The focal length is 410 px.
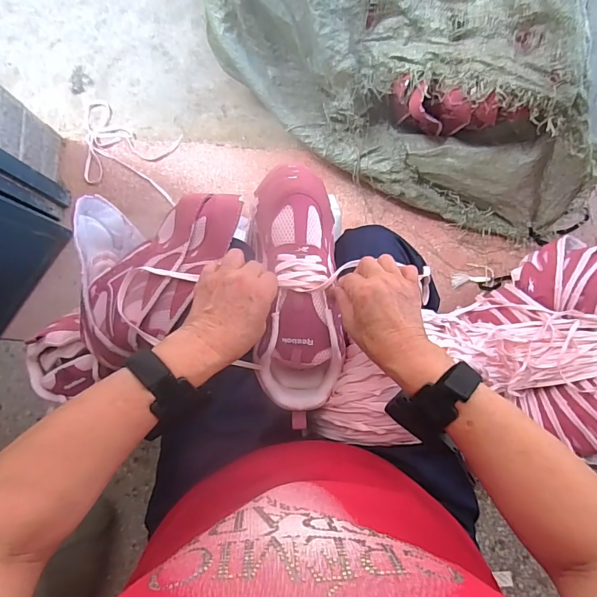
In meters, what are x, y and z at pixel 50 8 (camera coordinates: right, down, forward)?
(-0.715, -0.836, 1.184)

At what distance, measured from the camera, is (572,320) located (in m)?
0.756

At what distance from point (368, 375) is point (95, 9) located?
1.349 metres

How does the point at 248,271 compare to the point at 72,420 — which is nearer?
the point at 72,420

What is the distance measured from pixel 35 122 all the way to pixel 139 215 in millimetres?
292

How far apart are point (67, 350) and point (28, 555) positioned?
15.47 inches

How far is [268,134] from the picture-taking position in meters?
1.013

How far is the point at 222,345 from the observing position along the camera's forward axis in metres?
0.353

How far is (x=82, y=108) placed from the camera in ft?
3.515

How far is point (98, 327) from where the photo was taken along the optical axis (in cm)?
52.3

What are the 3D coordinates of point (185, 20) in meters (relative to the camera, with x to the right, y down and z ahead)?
(-0.315, -0.774, 1.143)

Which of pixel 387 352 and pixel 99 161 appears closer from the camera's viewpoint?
pixel 387 352

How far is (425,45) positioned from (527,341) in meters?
0.585

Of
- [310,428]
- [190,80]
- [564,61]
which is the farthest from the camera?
[190,80]

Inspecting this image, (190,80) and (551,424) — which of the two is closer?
(551,424)

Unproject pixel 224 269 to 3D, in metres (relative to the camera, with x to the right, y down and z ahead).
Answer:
(-0.072, -0.028, 0.398)

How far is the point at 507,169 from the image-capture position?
82.0 cm

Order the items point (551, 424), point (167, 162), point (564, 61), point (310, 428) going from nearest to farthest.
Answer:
point (310, 428)
point (564, 61)
point (551, 424)
point (167, 162)

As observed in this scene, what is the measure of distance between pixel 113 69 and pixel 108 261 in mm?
785

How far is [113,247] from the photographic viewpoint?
0.609m

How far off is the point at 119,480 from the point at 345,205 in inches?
31.24

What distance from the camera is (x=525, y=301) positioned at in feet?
2.590

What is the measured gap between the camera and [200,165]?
38.81 inches
